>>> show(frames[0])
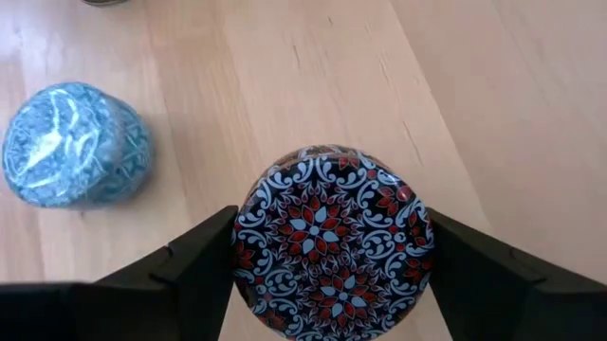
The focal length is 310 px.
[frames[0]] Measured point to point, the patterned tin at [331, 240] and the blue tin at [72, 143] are 5.0 inches apart.
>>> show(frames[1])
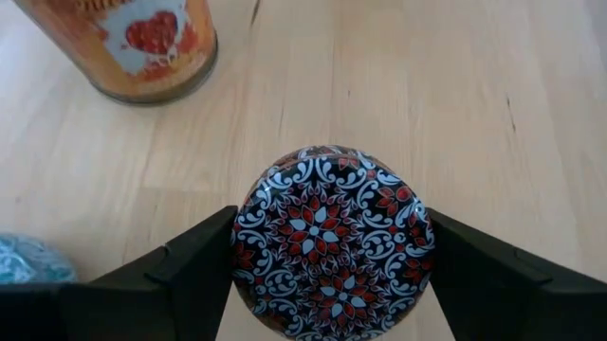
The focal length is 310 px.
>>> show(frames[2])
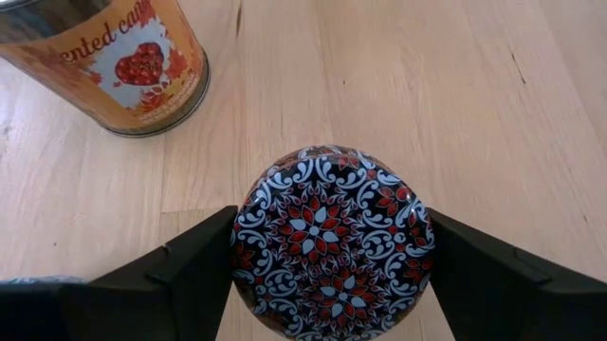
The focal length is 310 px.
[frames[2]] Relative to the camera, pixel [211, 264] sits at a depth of 3.1 inches.
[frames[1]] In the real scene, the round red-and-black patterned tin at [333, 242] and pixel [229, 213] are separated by 1.4 inches, point to point.
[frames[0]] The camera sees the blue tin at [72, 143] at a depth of 5.4 inches.
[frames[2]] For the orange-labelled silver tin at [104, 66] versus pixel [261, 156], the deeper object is pixel [261, 156].
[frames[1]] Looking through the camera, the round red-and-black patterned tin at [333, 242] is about 3.3 inches away.
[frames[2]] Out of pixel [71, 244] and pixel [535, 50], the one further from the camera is pixel [535, 50].
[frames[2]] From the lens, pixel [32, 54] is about 4.3 inches away.
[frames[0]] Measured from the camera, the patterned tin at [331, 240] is 3.3 inches away.
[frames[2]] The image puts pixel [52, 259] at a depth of 6.1 inches.
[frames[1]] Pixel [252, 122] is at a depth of 6.7 inches.
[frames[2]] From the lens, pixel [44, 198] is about 6.5 inches away.
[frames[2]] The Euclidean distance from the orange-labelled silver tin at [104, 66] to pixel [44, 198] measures 3.7 inches.
